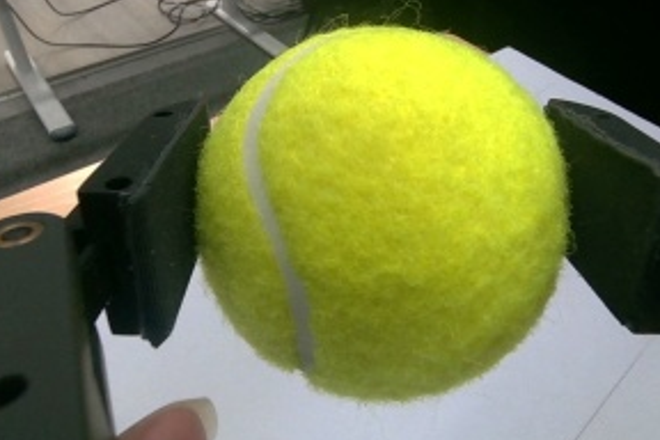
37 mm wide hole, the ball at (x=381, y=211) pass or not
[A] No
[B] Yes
[A]
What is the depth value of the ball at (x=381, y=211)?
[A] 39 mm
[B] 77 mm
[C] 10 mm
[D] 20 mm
[B]
